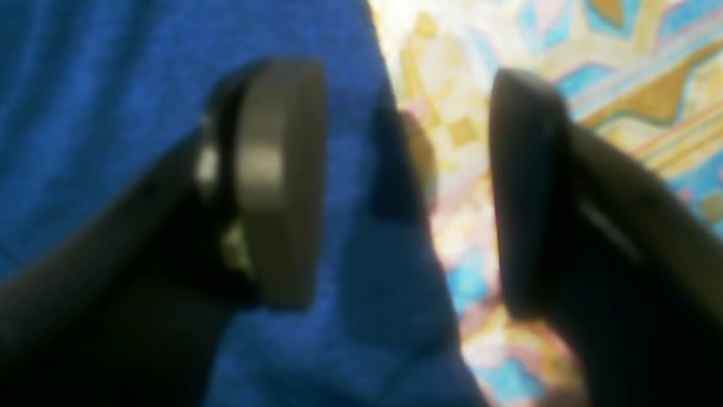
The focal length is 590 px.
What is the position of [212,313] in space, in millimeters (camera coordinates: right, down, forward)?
(-23, 17, 97)

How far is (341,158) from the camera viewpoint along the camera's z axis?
0.175 metres

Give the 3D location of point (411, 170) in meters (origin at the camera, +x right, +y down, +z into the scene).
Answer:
(0.015, -0.010, 0.173)

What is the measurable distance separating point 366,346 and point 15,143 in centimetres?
12.4

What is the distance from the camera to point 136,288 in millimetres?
74

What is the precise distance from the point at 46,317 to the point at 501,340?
0.445 feet

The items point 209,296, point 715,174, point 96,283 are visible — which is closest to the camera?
point 96,283

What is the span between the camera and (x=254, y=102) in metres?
0.090

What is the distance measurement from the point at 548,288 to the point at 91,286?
6.8cm

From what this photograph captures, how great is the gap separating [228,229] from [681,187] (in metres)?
0.134

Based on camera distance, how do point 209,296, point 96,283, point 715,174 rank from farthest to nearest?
point 715,174
point 209,296
point 96,283

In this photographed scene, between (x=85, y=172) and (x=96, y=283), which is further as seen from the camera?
(x=85, y=172)

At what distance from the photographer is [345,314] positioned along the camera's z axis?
0.179 meters

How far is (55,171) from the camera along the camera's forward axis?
187mm

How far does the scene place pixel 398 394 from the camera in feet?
0.590

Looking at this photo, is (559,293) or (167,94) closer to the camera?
(559,293)

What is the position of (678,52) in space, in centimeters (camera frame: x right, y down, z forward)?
(9.1, -4.3, 16.2)

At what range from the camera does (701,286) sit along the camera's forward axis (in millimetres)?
63

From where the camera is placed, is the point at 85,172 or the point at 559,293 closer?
the point at 559,293

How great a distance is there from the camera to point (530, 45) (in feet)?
0.546

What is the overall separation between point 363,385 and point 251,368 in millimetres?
33

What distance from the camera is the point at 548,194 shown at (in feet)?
0.291

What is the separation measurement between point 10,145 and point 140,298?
143 mm
